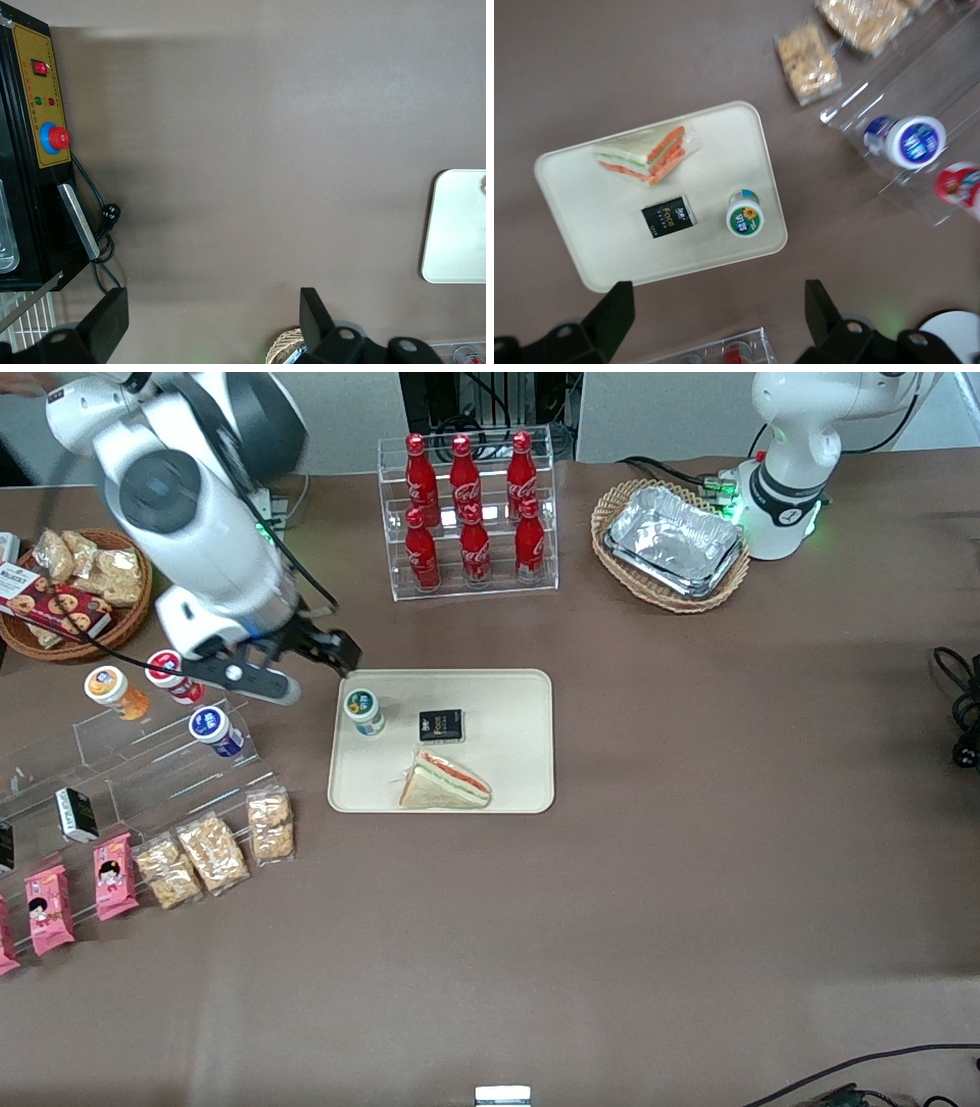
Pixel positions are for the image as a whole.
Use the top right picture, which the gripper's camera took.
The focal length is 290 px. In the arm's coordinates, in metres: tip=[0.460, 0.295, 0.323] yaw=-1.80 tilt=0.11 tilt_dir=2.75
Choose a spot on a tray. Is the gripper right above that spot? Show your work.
Tray: at (570, 189)
Where the gripper would land: (739, 166)
Offset right in the picture ≈ -0.289 m
Offset up in the picture ≈ -0.034 m
Picture right, in the arm's axes = (cos(yaw), sin(yaw)) = (cos(-1.80), sin(-1.80)) = (-0.227, -0.974)
Picture up, in the arm's axes = (-sin(yaw), cos(yaw)) = (0.974, -0.227)
Move = offset right × picture right + offset up × picture up = -0.289 × (-0.227, -0.974) + (-0.034) × (0.974, -0.227) = (0.032, 0.289) m
Goal = tip + move = (0.460, 0.295) + (0.032, 0.289) = (0.492, 0.584) m
Length of the move = √(0.032² + 0.289²) = 0.291 m
Lined up (within 0.02 m)? 0.291 ≥ 0.02, so no
